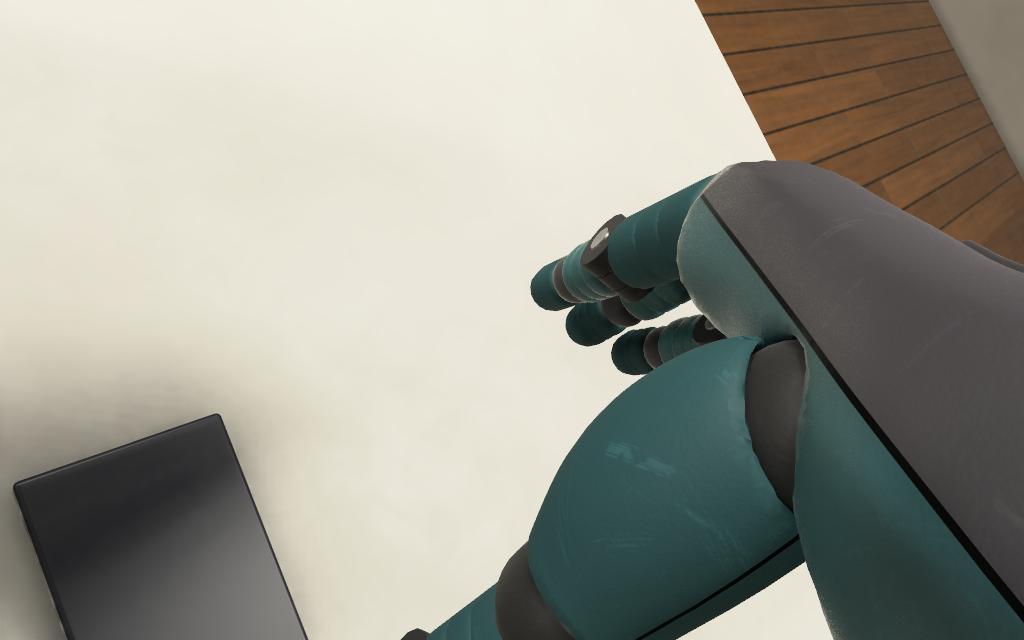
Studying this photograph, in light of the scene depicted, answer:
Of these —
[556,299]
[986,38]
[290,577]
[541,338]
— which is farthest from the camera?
[986,38]

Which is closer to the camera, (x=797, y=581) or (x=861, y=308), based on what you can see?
(x=861, y=308)

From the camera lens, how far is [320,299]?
33.3 centimetres

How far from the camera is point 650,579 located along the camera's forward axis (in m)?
0.085

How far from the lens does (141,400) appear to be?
0.906 feet

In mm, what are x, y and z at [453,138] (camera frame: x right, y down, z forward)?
(-35, -108, 413)

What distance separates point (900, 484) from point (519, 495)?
31.4 centimetres

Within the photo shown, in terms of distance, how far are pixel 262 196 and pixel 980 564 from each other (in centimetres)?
32.9

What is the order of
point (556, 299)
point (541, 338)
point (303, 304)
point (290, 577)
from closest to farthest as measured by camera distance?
1. point (556, 299)
2. point (290, 577)
3. point (303, 304)
4. point (541, 338)

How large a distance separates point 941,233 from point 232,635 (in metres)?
0.260

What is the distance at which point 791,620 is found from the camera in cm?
44.8

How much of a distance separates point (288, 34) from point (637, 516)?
14.23 inches

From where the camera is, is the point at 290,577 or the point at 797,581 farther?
the point at 797,581

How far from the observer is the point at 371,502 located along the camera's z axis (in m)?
0.316

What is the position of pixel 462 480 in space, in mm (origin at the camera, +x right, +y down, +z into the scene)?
(-25, 80, 346)

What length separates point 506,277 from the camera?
0.403 m

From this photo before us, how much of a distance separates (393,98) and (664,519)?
35.9 cm

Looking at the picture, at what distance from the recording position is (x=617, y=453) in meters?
0.087

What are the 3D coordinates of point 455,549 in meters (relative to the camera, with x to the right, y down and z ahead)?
(-0.027, 0.109, 0.332)

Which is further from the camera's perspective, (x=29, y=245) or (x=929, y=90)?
(x=929, y=90)

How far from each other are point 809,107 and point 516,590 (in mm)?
2618

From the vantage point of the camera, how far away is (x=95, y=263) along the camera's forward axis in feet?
0.926

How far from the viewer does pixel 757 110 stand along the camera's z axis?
7.131ft
